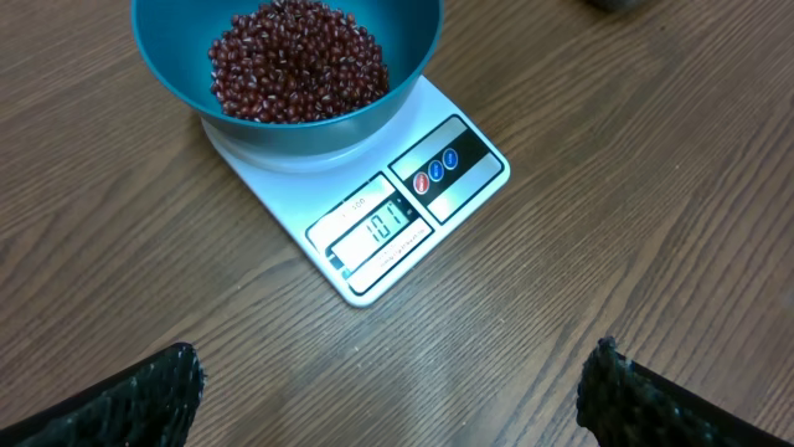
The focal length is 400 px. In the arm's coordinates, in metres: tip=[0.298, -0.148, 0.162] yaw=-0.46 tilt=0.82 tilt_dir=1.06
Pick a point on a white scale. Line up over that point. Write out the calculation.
White scale: at (370, 200)
Spot straight below the gripper: (380, 374)
Gap right in the picture ≈ -0.010 m
Gap up in the picture ≈ 0.109 m
Picture right, in the arm's axes = (cos(yaw), sin(yaw)) = (cos(-0.46), sin(-0.46)) = (0.896, -0.444)
Picture up, in the arm's axes = (-sin(yaw), cos(yaw)) = (0.444, 0.896)
Move = gap right × picture right + gap up × picture up = -0.010 × (0.896, -0.444) + 0.109 × (0.444, 0.896) = (0.039, 0.102) m
Goal = tip + move = (0.298, -0.148) + (0.039, 0.102) = (0.337, -0.046) m
Length of the move = √(0.039² + 0.102²) = 0.109 m
Lined up before the move (within 0.02 m)? 0.109 ≥ 0.02, so no
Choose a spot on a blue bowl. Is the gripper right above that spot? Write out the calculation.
Blue bowl: at (178, 25)
Spot straight below the gripper: (380, 374)
Gap right in the picture ≈ -0.129 m
Gap up in the picture ≈ 0.194 m
Picture right, in the arm's axes = (cos(yaw), sin(yaw)) = (cos(-0.46), sin(-0.46)) = (0.896, -0.444)
Picture up, in the arm's axes = (-sin(yaw), cos(yaw)) = (0.444, 0.896)
Move = gap right × picture right + gap up × picture up = -0.129 × (0.896, -0.444) + 0.194 × (0.444, 0.896) = (-0.029, 0.231) m
Goal = tip + move = (0.298, -0.148) + (-0.029, 0.231) = (0.269, 0.083) m
Length of the move = √((-0.029)² + 0.231²) = 0.233 m
Lined up (within 0.02 m)? 0.233 ≥ 0.02, so no
